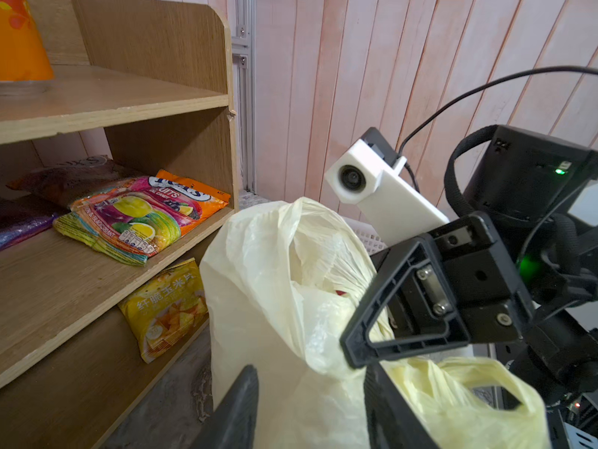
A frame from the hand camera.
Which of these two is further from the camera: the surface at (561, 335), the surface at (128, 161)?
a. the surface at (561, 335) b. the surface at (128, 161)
b. the surface at (128, 161)
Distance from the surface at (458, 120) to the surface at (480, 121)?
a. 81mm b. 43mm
b. 43mm
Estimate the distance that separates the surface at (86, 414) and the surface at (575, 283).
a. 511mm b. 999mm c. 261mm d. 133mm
a. 511mm
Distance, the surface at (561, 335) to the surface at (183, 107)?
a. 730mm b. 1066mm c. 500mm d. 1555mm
c. 500mm
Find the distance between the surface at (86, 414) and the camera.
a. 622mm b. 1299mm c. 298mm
c. 298mm
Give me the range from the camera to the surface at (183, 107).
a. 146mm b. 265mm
b. 265mm
